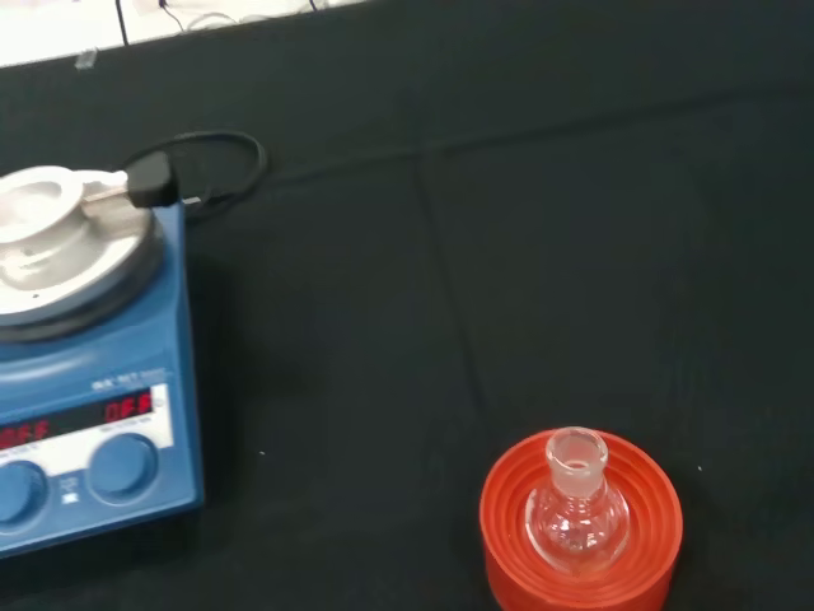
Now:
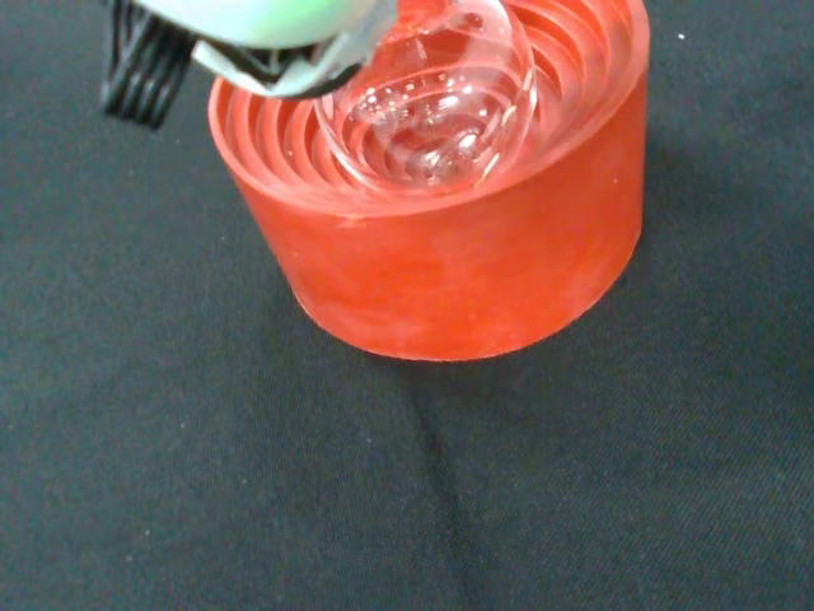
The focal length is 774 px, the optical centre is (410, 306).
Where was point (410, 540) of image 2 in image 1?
out of view
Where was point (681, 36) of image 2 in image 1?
[699, 468]
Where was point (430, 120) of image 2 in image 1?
[578, 539]
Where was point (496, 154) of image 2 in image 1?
[606, 563]
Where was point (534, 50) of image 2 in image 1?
[628, 502]
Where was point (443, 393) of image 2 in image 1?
out of view
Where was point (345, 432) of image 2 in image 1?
out of view
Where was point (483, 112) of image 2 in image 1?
[603, 542]
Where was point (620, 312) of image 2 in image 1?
out of view
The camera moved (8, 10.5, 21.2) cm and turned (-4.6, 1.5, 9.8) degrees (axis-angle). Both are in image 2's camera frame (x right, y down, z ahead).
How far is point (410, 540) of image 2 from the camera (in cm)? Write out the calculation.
In image 1: out of view, so can't triangulate
Depth ≈ 15.2 cm
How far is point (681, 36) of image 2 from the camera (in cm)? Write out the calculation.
In image 1: (699, 468)
Lens distortion: small
Without the rotation = (699, 468) rotated by (4.6, -1.5, -9.8) degrees = (691, 355)
Shift in y = 355 − 36 = 319 px
Pixels from centre = 355 − 306 = 49 px
Depth = (focal length × move down − pixels from centre × move ahead) / shift = (774 × 10.5 − 49 × 21.2) / 319 = (8127 − 1038.8) / 319 = 7088.2 / 319 = 22.2 cm
